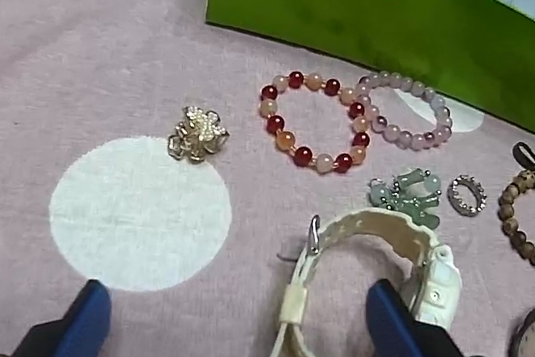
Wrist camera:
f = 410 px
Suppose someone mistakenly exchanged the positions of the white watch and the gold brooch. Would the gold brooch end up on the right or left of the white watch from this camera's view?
right
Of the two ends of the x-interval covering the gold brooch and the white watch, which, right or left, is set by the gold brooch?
left
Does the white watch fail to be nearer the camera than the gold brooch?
no
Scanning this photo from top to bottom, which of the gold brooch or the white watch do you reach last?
the white watch
